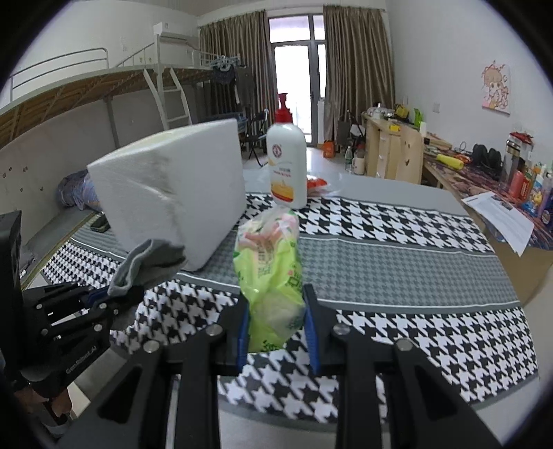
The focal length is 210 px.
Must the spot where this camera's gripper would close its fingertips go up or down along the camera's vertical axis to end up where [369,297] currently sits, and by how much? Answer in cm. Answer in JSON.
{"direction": "down", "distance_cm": 3.1}

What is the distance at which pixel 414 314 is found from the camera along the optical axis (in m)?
0.182

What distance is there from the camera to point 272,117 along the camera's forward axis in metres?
3.291

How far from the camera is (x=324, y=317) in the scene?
88 millimetres

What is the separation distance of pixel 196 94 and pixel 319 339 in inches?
169.04

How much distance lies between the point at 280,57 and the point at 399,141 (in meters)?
2.911

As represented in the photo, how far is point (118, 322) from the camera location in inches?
5.38

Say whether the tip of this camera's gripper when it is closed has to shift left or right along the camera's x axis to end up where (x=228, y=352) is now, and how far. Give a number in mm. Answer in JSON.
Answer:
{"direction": "left", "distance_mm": 19}

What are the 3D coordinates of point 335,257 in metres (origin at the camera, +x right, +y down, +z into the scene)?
(0.074, 0.029, 0.262)

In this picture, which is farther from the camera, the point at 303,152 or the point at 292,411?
the point at 303,152

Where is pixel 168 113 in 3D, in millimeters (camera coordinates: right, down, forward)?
(-1734, -1951, 2641)

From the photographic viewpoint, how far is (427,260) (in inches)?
9.56

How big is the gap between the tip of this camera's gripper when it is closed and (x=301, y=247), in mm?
161

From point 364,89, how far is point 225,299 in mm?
3638

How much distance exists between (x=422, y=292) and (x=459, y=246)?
148 mm

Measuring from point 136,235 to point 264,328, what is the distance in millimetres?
240

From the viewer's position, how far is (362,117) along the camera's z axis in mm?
2723

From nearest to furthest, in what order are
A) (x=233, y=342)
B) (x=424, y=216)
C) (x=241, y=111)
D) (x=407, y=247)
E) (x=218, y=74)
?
(x=233, y=342)
(x=407, y=247)
(x=424, y=216)
(x=218, y=74)
(x=241, y=111)

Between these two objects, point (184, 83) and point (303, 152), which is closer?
point (303, 152)

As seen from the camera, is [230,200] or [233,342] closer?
[233,342]

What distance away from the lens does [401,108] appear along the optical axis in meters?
1.942

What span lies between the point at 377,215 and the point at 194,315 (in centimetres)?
31.4

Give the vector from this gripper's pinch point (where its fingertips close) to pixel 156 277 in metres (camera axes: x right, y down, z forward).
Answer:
(-0.111, 0.002, 0.040)

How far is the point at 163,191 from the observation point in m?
0.188

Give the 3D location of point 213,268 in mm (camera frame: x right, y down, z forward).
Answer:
(-82, 42, 261)

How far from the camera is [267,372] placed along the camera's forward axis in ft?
0.506

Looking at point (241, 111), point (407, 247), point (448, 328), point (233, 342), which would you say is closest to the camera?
point (233, 342)
